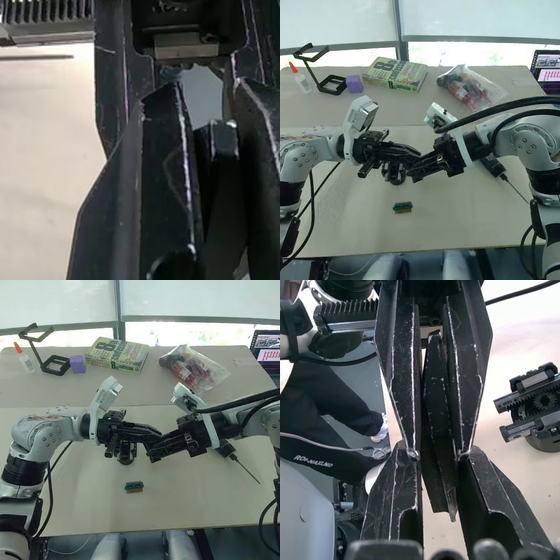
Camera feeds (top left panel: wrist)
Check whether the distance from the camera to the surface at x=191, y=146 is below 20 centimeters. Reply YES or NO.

YES

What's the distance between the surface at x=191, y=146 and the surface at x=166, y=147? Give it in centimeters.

0.4 centimeters

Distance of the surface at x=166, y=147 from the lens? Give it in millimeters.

70 millimeters

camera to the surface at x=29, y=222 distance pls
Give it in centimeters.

29.2 centimeters

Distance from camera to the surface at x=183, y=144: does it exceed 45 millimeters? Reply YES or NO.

YES

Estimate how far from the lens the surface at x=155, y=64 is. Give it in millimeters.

127 millimeters

